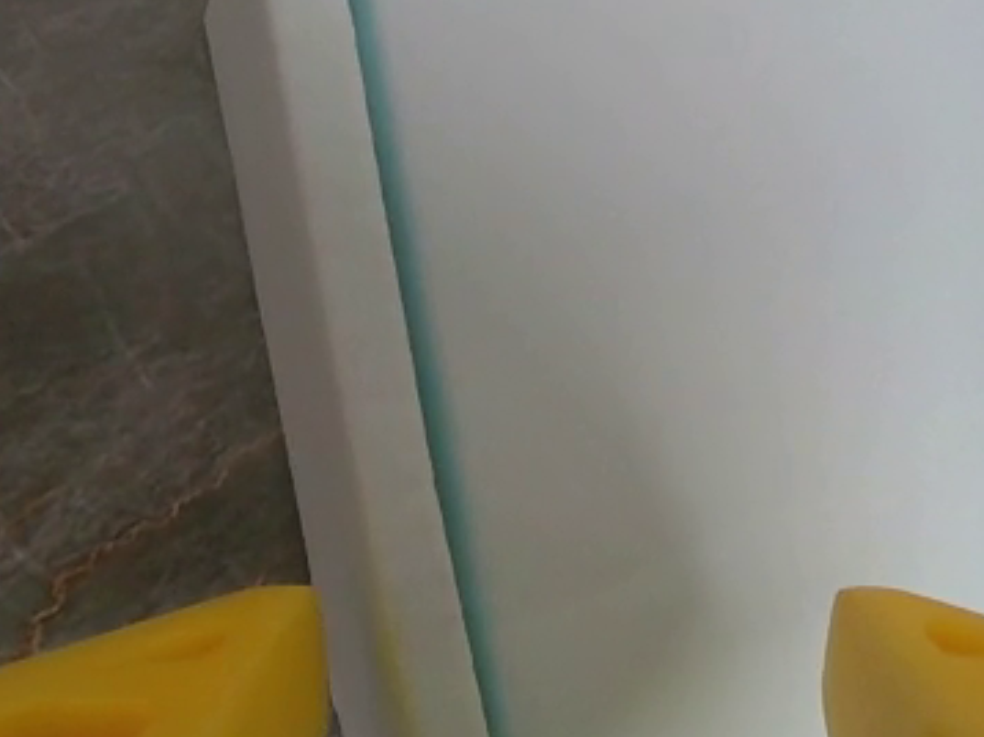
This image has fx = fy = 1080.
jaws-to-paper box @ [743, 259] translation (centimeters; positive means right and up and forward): (+1.7, +2.2, +2.9)
